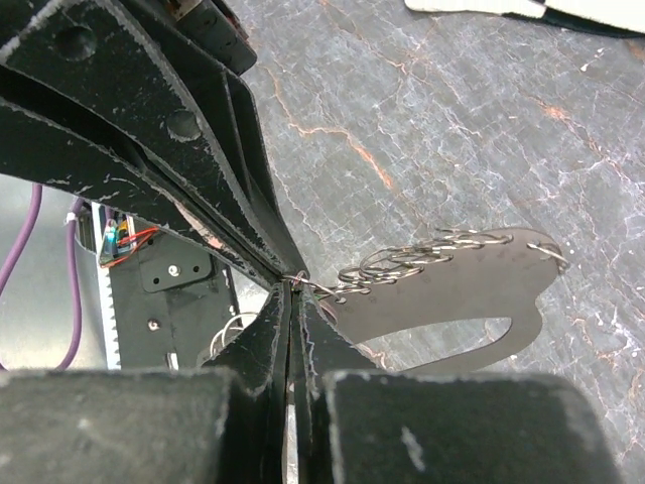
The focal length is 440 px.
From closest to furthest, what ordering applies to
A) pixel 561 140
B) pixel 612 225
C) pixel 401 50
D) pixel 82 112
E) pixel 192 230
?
pixel 82 112 → pixel 192 230 → pixel 612 225 → pixel 561 140 → pixel 401 50

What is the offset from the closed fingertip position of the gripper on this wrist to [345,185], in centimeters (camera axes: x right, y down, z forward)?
(3.2, -7.1, 26.9)

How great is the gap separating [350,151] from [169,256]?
200 mm

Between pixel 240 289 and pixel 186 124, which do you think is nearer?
pixel 186 124

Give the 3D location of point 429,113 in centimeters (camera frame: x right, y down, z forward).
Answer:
(10.4, -12.5, 43.1)

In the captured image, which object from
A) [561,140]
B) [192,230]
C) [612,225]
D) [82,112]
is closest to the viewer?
[82,112]

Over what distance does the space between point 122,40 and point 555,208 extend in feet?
1.290

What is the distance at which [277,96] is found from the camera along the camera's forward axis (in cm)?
45.6

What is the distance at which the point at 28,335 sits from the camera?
1.322ft

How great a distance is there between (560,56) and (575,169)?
0.120 meters

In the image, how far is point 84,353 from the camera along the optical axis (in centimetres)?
39.3

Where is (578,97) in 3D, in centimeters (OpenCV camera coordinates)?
(23.9, -13.5, 41.9)

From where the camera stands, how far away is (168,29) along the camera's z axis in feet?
0.344

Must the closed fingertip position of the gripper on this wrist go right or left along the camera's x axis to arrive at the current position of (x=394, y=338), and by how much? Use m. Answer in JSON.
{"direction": "right", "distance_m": 0.071}

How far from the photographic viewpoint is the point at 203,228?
5.10 inches

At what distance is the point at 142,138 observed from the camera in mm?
104

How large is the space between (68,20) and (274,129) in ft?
1.247

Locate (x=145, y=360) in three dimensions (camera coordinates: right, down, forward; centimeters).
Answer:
(-16.0, 10.7, 38.3)

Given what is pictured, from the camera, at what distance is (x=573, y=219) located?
0.387 m

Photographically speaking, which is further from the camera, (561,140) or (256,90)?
(256,90)

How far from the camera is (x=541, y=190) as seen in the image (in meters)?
0.397

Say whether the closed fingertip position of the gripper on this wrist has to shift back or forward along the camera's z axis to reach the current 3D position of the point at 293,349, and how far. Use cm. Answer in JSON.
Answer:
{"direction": "back", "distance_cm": 5.6}

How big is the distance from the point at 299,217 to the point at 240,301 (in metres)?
0.096

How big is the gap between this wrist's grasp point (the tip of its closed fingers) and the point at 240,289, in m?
0.259

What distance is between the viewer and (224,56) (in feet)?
0.472

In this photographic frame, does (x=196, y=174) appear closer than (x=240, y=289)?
Yes

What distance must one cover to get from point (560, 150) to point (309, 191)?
231 mm
